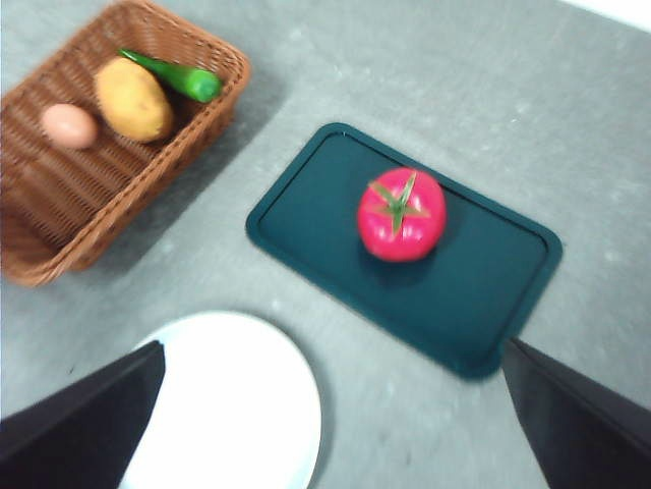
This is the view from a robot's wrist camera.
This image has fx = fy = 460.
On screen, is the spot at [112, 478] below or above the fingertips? Below
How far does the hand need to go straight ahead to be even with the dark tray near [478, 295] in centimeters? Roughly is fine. Roughly 26 cm
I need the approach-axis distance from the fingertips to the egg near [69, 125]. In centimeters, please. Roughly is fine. Roughly 35 cm
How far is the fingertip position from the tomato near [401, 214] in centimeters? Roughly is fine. Roughly 26 cm
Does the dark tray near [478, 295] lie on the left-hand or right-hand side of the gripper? Right
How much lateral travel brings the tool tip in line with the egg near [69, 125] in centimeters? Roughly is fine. Left by 25 cm
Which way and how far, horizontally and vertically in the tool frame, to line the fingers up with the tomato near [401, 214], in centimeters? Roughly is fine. Right by 5 cm; down by 4 cm
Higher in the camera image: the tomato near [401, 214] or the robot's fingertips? The tomato near [401, 214]
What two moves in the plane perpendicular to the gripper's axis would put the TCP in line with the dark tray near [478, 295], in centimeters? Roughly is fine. Right by 13 cm; down by 12 cm
